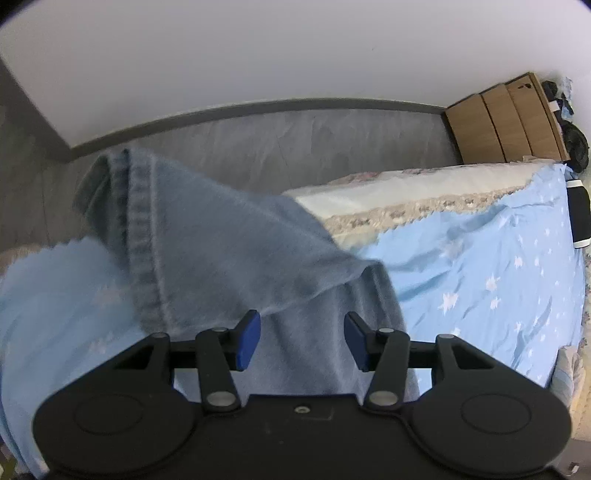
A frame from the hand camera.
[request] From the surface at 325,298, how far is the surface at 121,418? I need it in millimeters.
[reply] 203 mm
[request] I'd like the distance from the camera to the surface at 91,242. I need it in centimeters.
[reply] 18.1 cm
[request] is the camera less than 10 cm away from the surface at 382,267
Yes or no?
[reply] no
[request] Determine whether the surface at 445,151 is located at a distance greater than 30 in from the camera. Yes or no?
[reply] yes
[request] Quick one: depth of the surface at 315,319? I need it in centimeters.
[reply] 23.3 cm
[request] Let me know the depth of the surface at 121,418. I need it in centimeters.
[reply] 4.4 cm
